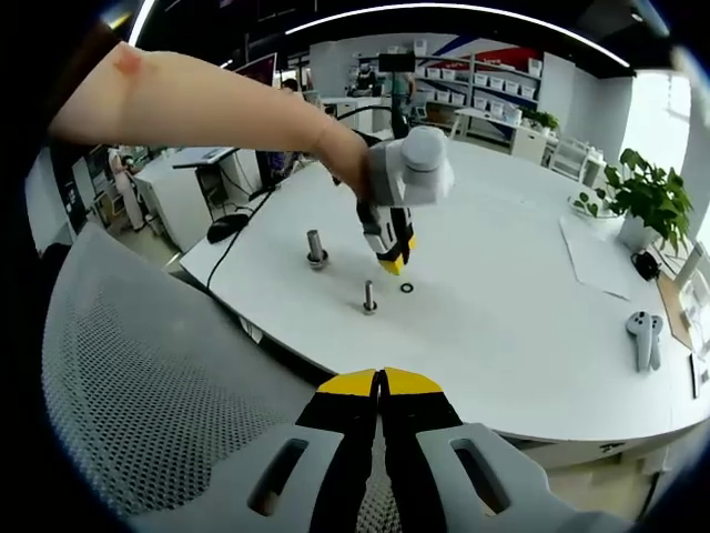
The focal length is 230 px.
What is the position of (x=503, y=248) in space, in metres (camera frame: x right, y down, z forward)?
(0.273, -0.036, 0.418)

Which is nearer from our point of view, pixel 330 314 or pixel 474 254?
pixel 330 314

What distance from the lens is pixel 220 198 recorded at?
2049mm

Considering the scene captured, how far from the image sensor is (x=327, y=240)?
44.9 cm

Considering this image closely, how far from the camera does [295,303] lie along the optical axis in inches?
13.44

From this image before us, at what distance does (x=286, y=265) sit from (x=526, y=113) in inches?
138.93

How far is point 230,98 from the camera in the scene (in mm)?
128

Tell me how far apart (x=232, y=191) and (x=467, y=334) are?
2.522 m

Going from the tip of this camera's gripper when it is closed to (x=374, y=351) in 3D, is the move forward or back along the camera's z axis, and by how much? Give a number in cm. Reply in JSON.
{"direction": "forward", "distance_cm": 15.6}

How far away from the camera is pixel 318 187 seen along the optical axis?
2.056ft

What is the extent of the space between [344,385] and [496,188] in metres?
0.731

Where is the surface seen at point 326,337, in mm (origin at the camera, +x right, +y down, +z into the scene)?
(-56, 95, 300)

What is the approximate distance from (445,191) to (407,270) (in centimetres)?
19.5

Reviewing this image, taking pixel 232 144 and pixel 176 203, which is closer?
pixel 232 144

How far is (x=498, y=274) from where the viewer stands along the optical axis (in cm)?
36.8

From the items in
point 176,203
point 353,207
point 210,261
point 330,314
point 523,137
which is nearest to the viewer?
point 330,314

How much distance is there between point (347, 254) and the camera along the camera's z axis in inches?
16.40

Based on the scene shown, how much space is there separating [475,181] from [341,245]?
1.634ft

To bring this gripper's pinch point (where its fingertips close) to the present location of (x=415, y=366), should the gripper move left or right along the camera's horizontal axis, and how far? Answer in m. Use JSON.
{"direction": "right", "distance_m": 0.046}

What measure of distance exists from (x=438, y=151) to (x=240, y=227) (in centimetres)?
49.0

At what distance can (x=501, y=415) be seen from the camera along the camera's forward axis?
0.668ft

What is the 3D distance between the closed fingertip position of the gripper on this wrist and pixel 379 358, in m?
0.160

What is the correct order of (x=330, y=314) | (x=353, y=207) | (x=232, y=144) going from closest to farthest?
(x=232, y=144) < (x=330, y=314) < (x=353, y=207)

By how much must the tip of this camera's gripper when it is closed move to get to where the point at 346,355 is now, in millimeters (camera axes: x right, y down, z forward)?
(-39, 58, 152)

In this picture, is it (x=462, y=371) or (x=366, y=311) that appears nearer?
(x=462, y=371)

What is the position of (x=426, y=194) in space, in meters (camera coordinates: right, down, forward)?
(0.053, -0.064, 0.201)

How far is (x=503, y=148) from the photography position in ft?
12.083
